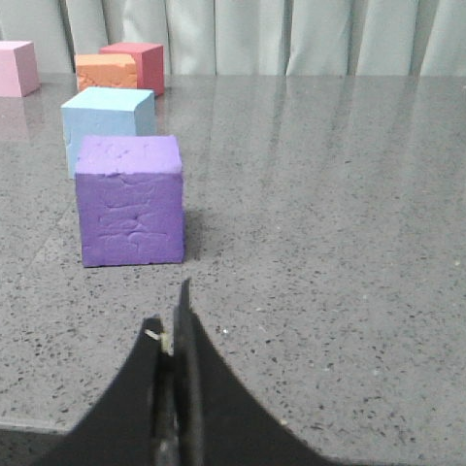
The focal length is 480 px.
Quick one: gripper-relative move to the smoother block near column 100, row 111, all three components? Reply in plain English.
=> The move is 5.2cm to the left, 2.2cm up and 26.9cm forward.
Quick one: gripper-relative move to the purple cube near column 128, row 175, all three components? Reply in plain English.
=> The move is 2.2cm to the left, 0.5cm up and 14.8cm forward.
